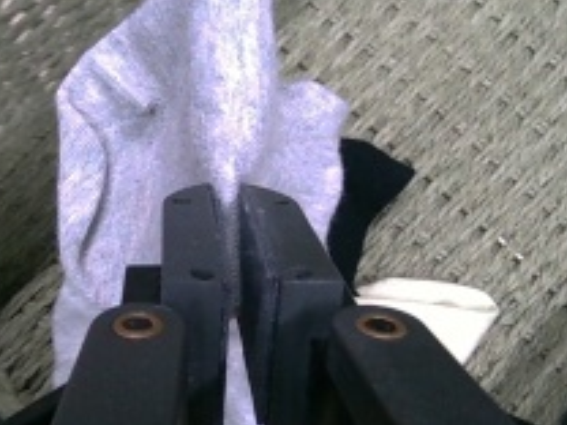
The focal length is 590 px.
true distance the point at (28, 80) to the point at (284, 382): 17 cm.
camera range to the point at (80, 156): 16 cm.
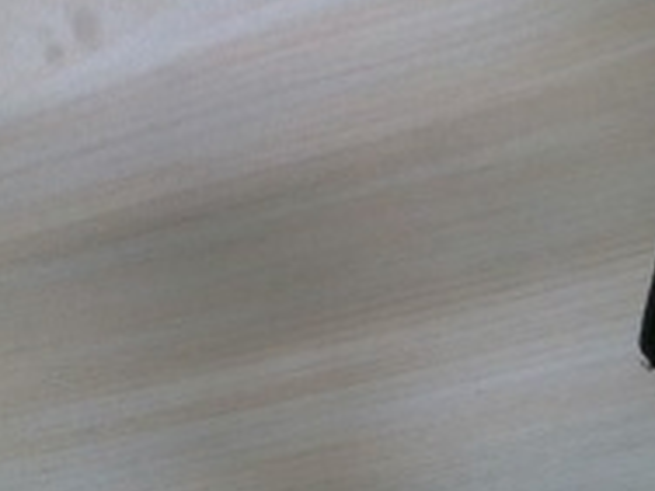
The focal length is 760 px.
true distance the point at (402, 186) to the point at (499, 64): 3 cm.
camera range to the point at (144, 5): 16 cm.
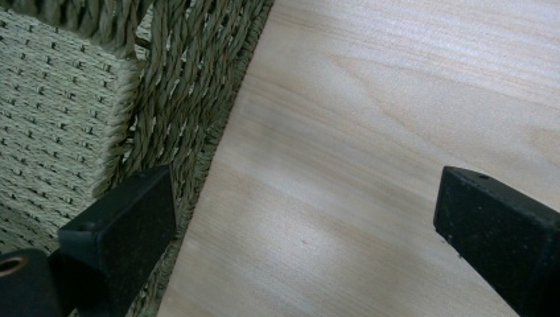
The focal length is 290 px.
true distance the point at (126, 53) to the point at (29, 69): 17 cm.
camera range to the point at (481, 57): 12 cm.
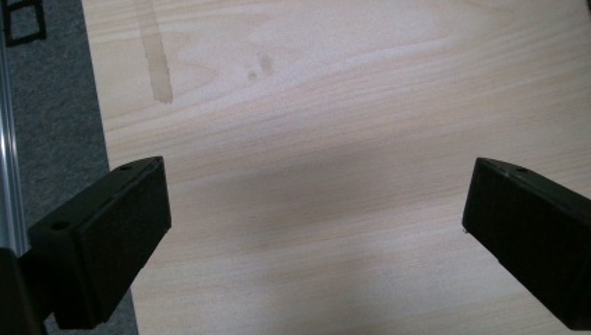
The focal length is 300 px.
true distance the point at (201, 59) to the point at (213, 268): 10 cm.
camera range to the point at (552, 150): 14 cm.
